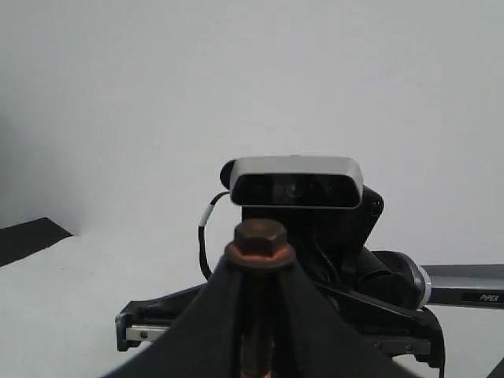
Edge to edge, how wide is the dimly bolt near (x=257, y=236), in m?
Approximately 0.014 m
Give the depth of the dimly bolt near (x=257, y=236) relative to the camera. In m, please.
Approximately 0.102 m
